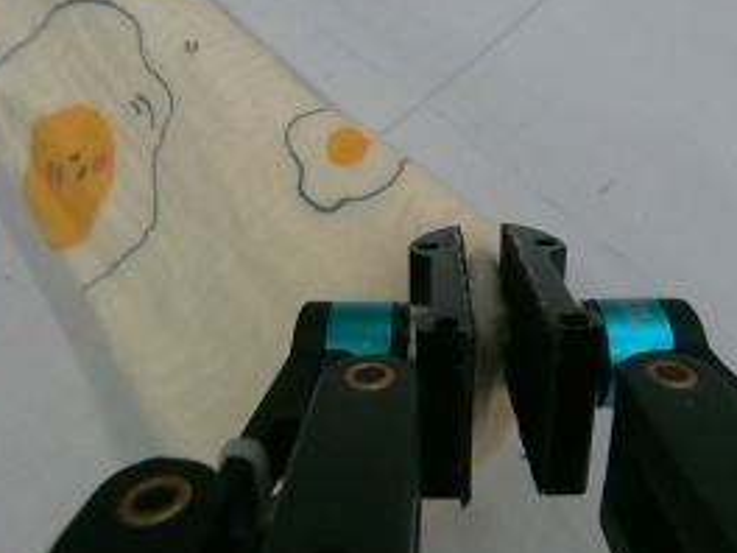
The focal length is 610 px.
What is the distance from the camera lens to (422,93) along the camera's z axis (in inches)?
6.67

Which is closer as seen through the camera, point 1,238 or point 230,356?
point 230,356

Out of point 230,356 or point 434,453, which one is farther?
point 230,356

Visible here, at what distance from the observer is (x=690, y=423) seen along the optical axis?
0.06 m

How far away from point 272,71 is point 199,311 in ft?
0.23

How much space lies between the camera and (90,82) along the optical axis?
180mm

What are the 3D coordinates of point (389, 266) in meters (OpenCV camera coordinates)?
(0.005, -0.002, 0.123)

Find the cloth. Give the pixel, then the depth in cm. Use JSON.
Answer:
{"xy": [174, 202], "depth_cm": 16.0}

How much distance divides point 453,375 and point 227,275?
8.1 cm

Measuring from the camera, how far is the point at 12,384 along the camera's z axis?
164mm

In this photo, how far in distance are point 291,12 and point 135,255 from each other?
0.302ft

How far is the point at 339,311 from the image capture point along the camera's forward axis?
8.8 cm

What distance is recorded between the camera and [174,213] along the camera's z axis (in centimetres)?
15.9

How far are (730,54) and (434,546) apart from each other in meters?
0.14

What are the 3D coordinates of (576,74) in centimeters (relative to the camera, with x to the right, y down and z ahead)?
(5.7, -5.6, 16.0)

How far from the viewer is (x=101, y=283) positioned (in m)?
0.16

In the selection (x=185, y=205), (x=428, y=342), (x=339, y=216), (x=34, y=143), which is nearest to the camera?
(x=428, y=342)

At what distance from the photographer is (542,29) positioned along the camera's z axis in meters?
0.17
